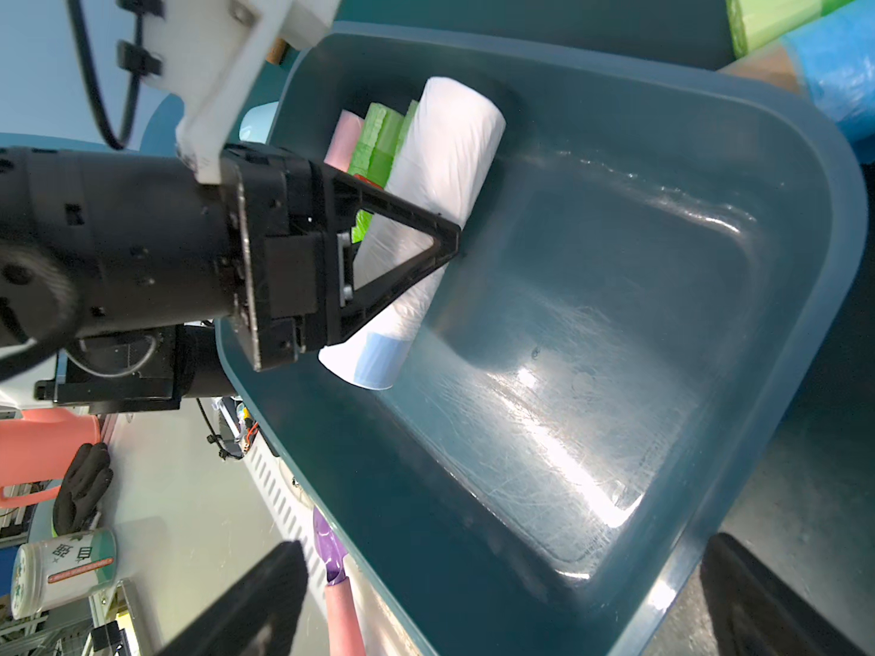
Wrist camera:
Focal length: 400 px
[INFO] Camera frame vertical offset sign from the tool axis for the green roll at x=756, y=31: up
[INFO] gripper-frame offset to the pink roll at x=349, y=128 (millimetres; use signs: + is left and down and forward): 110, -87, 277
[INFO] lateral correction for the green roll at x=756, y=31: right
[INFO] the green roll at x=756, y=31 ahead of fingertips along the tool axis (millimetres): 142
